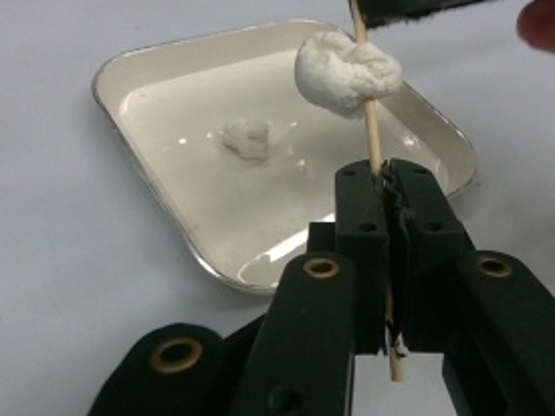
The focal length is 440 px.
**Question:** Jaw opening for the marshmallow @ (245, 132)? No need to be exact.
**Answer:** 2 cm

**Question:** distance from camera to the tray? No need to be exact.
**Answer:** 20 cm

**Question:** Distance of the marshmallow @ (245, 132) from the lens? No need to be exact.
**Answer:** 22 cm

